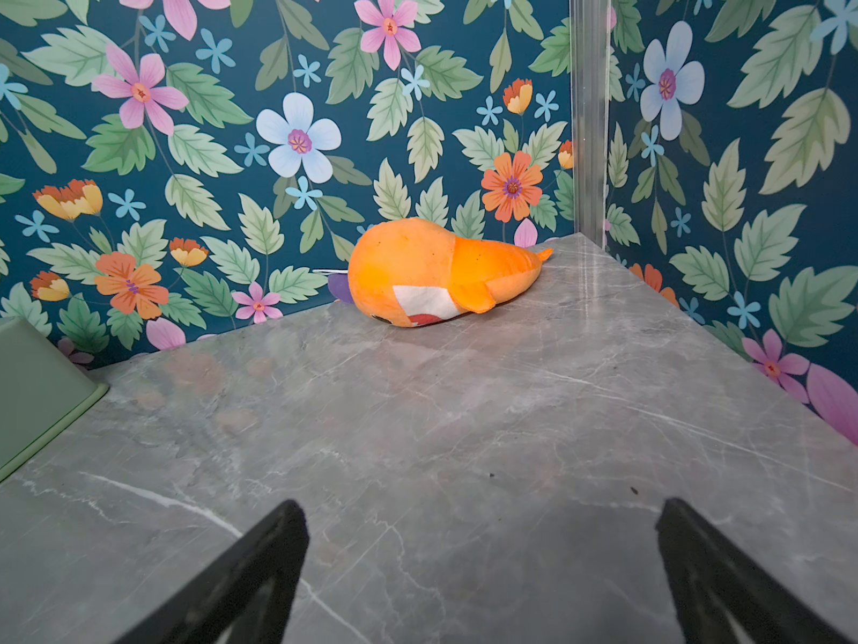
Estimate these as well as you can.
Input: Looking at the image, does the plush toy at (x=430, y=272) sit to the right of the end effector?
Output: nope
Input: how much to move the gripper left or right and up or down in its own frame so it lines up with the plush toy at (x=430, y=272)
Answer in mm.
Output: 38 millimetres to the left / 26 millimetres down
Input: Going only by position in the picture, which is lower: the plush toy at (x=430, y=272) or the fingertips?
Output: the fingertips
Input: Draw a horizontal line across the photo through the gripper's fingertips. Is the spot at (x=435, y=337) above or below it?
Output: above
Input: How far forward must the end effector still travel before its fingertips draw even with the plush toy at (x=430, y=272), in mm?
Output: 243 millimetres
